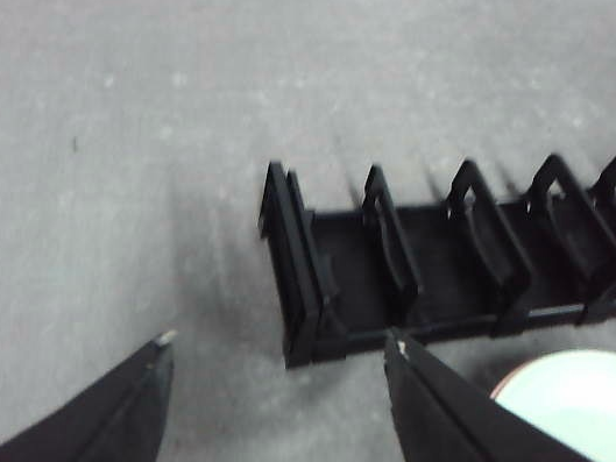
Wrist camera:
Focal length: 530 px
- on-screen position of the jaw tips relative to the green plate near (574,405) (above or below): above
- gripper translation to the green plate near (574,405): 199 mm right; 173 mm down; 189 mm forward
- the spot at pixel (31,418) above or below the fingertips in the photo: below
